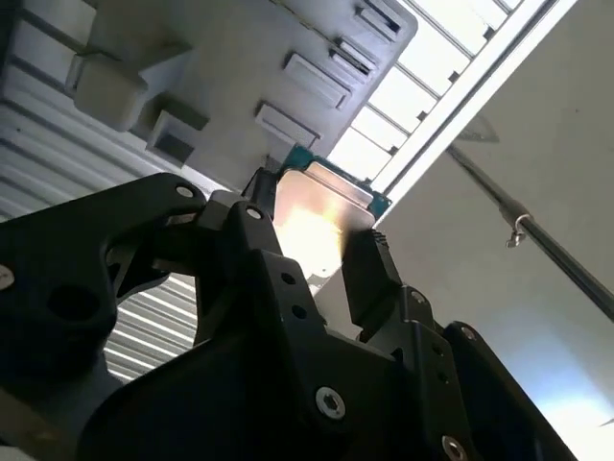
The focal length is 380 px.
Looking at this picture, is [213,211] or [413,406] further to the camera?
[213,211]

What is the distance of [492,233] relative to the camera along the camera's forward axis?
1419 millimetres

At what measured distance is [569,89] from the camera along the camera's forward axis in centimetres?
113.8

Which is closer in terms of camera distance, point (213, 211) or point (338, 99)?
point (213, 211)

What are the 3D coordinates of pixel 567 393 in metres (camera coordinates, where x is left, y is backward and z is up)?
(-1.373, -1.972, -0.858)

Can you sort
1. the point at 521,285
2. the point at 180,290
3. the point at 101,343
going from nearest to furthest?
the point at 101,343 → the point at 180,290 → the point at 521,285

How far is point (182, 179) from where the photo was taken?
0.364ft

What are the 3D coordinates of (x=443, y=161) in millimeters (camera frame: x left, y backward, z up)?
(-457, -1259, 226)

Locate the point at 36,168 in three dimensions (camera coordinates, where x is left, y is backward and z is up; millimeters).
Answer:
(261, -364, 59)

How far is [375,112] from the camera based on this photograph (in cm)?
34.4

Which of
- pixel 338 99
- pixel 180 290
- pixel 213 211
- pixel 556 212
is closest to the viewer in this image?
pixel 213 211

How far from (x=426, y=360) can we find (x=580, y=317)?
6.635 ft

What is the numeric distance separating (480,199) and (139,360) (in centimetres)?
121.4

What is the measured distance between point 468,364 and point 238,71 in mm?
290

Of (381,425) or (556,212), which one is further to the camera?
(556,212)

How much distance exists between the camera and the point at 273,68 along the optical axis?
315 millimetres

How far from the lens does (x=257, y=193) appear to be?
0.412 ft

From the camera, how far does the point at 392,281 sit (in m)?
0.12

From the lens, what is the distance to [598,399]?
2.00 metres

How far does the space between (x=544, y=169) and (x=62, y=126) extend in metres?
1.40

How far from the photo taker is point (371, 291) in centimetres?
13.0

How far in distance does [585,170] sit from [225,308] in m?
1.55

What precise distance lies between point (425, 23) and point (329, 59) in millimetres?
82
